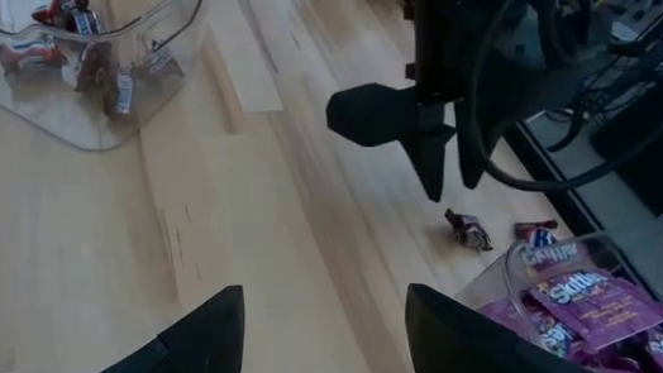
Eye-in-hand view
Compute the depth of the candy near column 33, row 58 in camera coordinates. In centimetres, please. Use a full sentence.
Relative to the camera, the candy near column 33, row 58 sits at a depth of 31.3 centimetres.
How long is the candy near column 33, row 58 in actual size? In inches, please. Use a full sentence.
End to end, the candy near column 33, row 58 spans about 1.7 inches.
